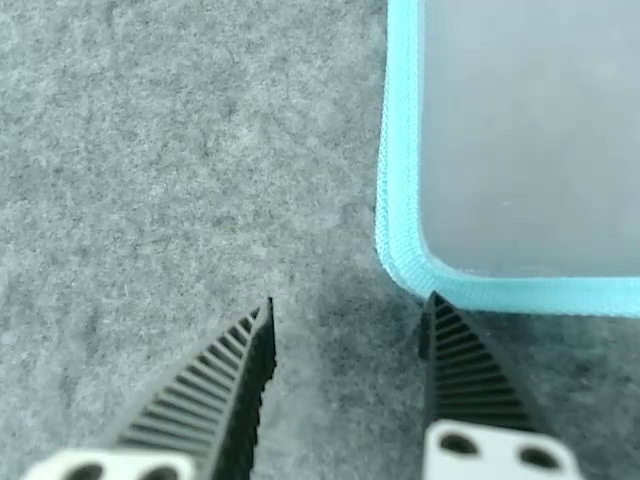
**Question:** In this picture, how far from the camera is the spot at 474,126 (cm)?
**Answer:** The depth of the spot at 474,126 is 16.2 centimetres.

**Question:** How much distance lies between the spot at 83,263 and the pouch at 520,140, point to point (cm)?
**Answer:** The Euclidean distance from the spot at 83,263 to the pouch at 520,140 measures 16.4 centimetres.

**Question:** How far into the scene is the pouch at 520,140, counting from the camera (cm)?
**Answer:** The camera sees the pouch at 520,140 at a depth of 15.9 centimetres.

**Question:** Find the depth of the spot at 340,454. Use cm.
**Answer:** The camera is separated from the spot at 340,454 by 13.8 centimetres.

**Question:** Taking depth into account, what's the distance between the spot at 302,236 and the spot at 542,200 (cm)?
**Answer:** In the real scene, the spot at 302,236 and the spot at 542,200 are separated by 8.2 centimetres, point to point.

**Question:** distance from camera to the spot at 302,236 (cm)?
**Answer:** The range from the camera to the spot at 302,236 is 15.9 centimetres.

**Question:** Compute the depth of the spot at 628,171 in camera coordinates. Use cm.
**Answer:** In camera coordinates, the spot at 628,171 has a depth of 15.1 centimetres.

